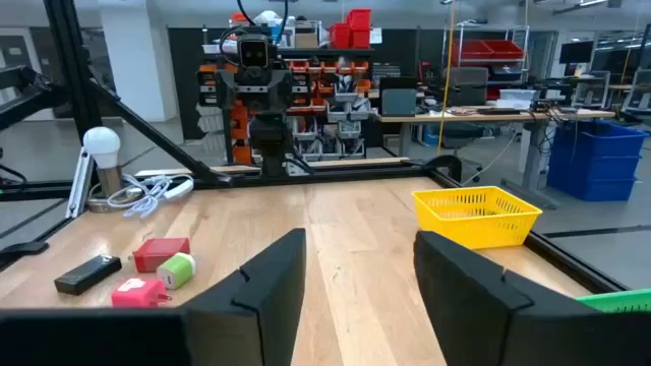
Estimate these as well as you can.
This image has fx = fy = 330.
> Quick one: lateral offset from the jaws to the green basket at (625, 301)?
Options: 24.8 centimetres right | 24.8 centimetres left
24.8 centimetres right
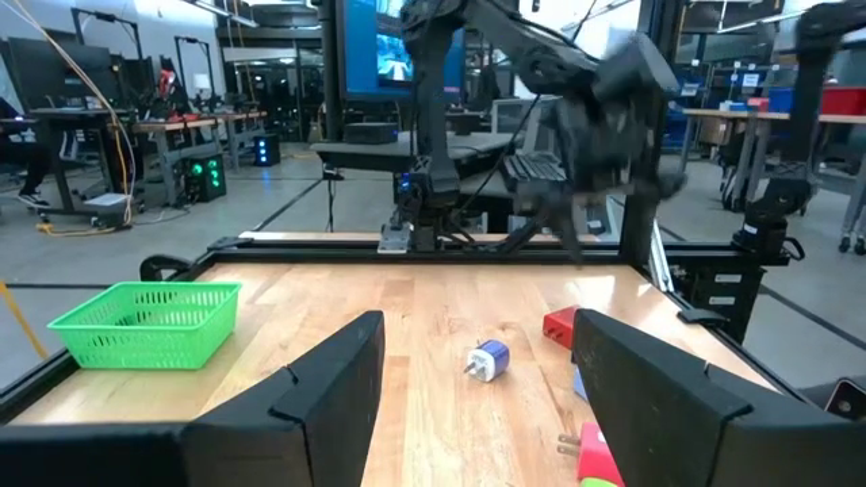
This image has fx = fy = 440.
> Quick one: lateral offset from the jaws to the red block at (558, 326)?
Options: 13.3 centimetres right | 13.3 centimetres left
13.3 centimetres right
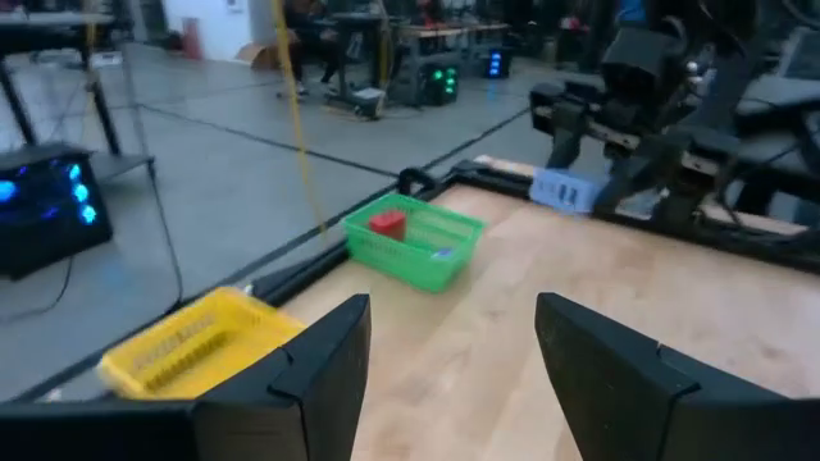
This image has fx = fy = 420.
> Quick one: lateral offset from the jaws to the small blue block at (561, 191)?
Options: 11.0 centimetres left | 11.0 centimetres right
11.0 centimetres right
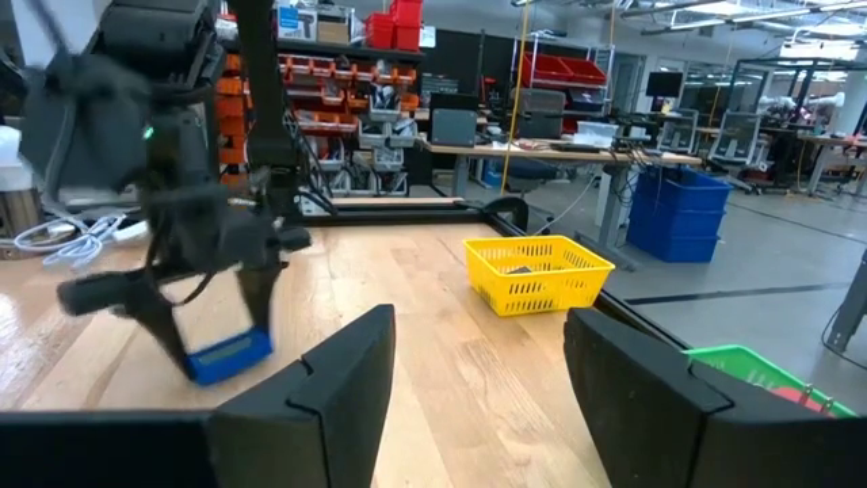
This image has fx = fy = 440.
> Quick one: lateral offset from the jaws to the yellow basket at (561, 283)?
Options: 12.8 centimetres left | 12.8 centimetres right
12.8 centimetres right
